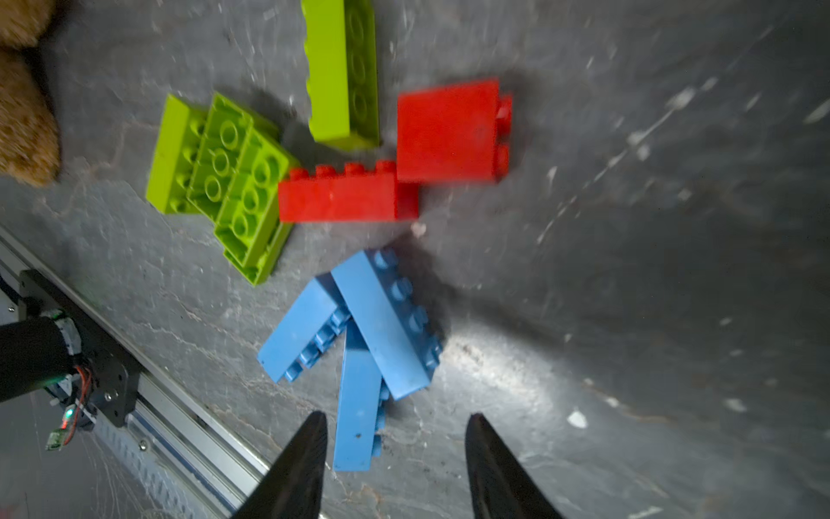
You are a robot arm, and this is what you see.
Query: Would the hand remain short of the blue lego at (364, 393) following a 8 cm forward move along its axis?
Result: No.
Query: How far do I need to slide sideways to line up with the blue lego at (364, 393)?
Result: Laterally, the blue lego at (364, 393) lies away from the gripper tips by 19 mm left.
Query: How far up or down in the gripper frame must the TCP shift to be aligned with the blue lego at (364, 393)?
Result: In the gripper's own frame, the vertical correction needed to align with the blue lego at (364, 393) is 28 mm down.
